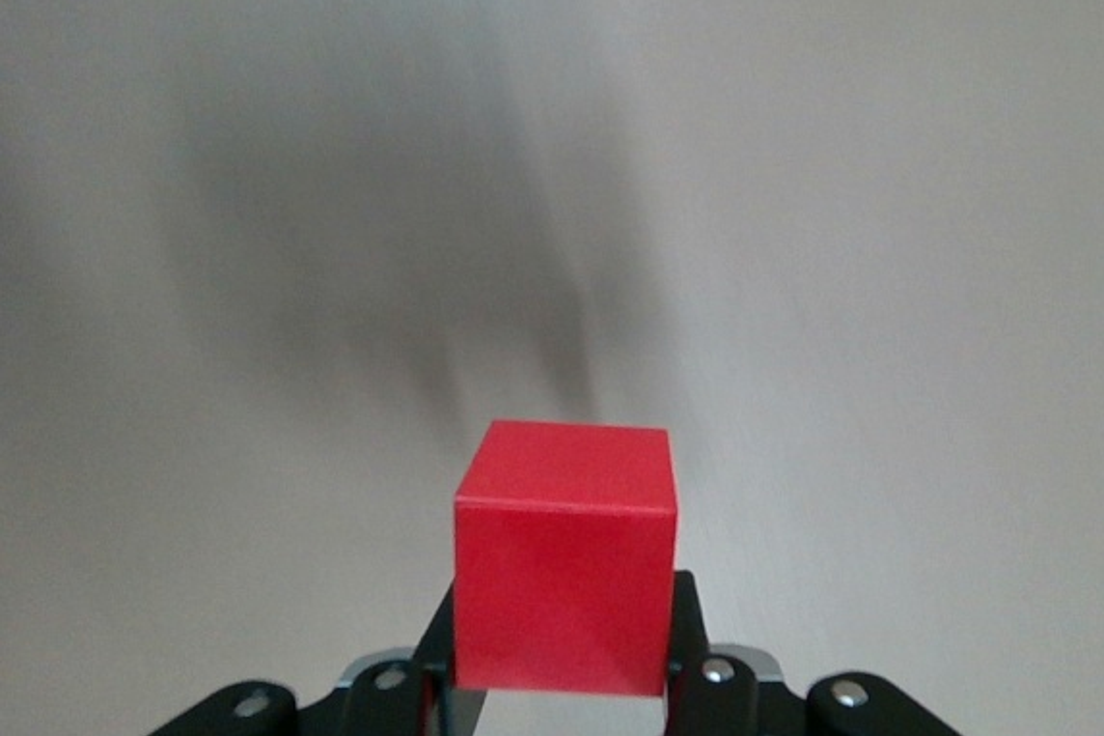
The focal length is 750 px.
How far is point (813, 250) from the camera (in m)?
0.232
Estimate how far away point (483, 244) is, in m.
0.225
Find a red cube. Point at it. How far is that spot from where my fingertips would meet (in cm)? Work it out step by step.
Where the fingertips would meet: pixel (573, 611), depth ≈ 16.4 cm
Red cube: pixel (564, 505), depth ≈ 11.9 cm
Ahead = object depth - fingertip depth = 11.9 - 16.4 = -4.5 cm
Right of the fingertips ≈ 0.2 cm
Down from the fingertips ≈ -3.3 cm
Total distance = √(ahead² + right² + down²) = √((-4.5)² + 0.2² + (-3.3)²) = 5.6 cm
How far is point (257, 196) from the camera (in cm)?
21.9
